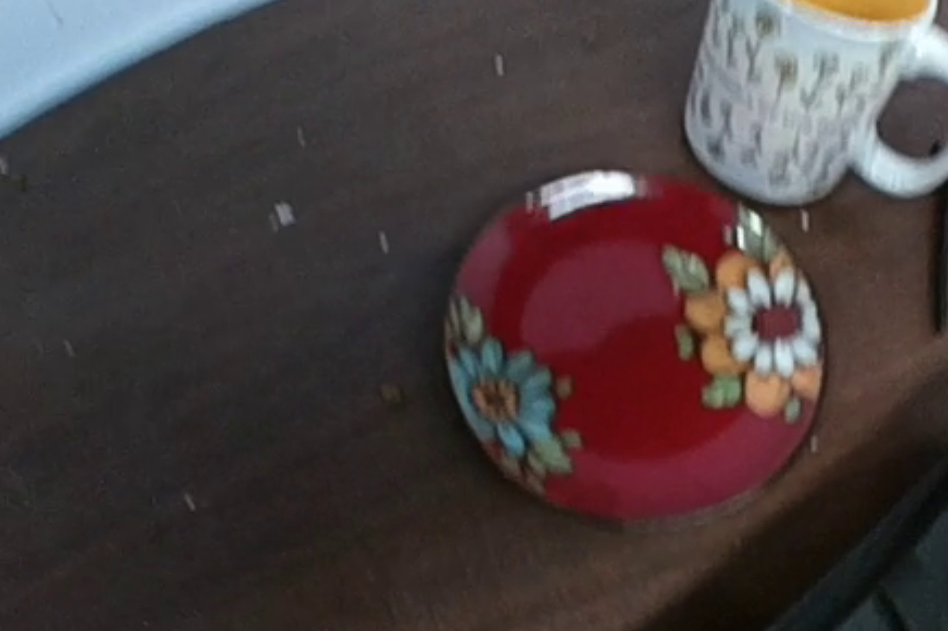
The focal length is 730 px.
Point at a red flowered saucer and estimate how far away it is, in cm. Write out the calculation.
Location: (633, 333)
Edge pixels: (446, 345), (822, 345)
Apparent size = 822 − 446 = 376 px
Physical size ≈ 15.6 cm
Depth = focal length × physical size / apparent size = 730 × 15.6 / 376 = 30.3 cm
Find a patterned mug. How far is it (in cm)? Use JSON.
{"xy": [859, 1], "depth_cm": 27.5}
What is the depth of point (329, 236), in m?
0.32
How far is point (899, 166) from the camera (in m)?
0.31
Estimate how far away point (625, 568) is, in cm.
28.0
